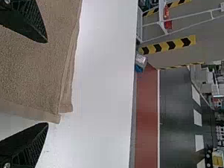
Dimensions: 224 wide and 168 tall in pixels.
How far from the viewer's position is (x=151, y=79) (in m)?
2.880

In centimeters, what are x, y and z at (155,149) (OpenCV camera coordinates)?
(72.9, 111.3, 273.6)

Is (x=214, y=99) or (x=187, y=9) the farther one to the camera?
(x=214, y=99)

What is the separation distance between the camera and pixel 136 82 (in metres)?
2.372

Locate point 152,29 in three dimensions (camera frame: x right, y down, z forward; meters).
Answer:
(0.604, -0.812, 2.414)

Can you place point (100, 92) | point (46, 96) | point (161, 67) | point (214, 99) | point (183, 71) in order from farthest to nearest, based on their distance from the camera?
point (214, 99)
point (183, 71)
point (161, 67)
point (100, 92)
point (46, 96)

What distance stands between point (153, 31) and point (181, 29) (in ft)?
1.352

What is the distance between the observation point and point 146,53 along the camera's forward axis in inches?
97.40

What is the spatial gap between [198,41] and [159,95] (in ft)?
4.495

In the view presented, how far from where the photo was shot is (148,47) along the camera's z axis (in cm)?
240.1

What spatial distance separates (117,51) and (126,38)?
0.080 m

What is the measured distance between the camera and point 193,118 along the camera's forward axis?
19.828 ft

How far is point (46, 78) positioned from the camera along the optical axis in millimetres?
253

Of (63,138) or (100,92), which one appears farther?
(100,92)

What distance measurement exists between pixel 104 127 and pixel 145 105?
2.267 m

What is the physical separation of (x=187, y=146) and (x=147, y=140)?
9.898 ft

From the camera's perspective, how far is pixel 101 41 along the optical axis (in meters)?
0.408

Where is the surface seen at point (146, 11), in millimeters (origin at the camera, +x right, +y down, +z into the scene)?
(553, -1175, 2590)

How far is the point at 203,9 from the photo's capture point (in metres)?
2.065

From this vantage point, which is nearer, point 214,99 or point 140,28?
point 140,28

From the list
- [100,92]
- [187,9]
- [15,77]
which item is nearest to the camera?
[15,77]

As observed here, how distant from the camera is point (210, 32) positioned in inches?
76.57

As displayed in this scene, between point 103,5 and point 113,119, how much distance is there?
303 mm
